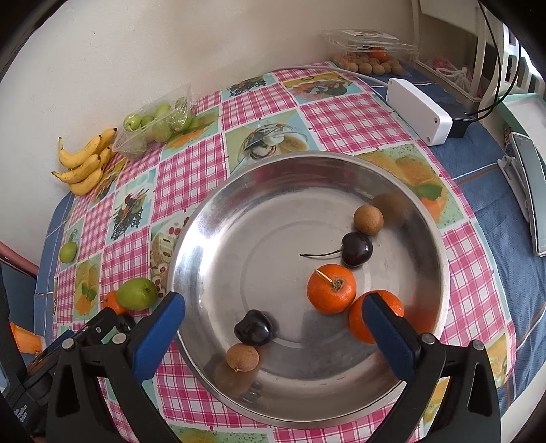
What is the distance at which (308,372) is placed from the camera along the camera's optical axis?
13.7 cm

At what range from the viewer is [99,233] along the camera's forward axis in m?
0.28

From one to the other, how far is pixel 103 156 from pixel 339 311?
567 millimetres

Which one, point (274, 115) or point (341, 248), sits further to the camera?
point (274, 115)

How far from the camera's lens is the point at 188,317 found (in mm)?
160

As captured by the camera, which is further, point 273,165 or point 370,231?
point 273,165

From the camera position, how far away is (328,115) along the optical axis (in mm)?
249

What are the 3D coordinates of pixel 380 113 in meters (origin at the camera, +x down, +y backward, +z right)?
(-0.171, -0.231, 0.153)

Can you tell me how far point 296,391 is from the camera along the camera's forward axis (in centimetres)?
12.8

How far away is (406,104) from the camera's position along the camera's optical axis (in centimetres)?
19.8

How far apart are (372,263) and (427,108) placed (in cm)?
20.2

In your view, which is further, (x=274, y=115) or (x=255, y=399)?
(x=274, y=115)

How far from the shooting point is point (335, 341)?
5.62 inches

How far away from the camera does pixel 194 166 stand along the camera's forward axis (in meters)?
0.27

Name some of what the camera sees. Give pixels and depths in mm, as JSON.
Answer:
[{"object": "steel plate", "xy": [204, 211], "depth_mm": 190}]

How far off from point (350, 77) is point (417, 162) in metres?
0.23

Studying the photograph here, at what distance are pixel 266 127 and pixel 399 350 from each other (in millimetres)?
287

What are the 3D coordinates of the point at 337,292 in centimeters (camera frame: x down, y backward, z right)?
(3.9, -13.1, 4.3)
